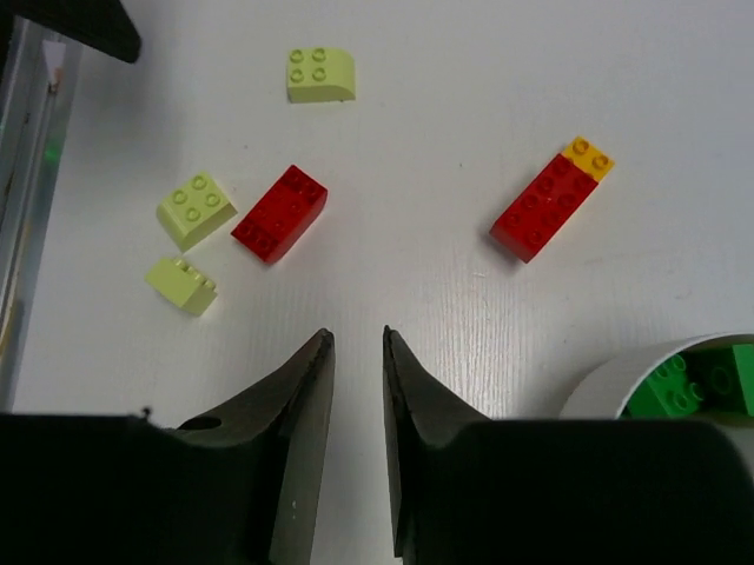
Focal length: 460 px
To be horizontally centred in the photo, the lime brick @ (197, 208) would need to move right.
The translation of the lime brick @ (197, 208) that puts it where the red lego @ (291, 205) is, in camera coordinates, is 0.063 meters to the right, 0.002 meters up and 0.000 meters back.
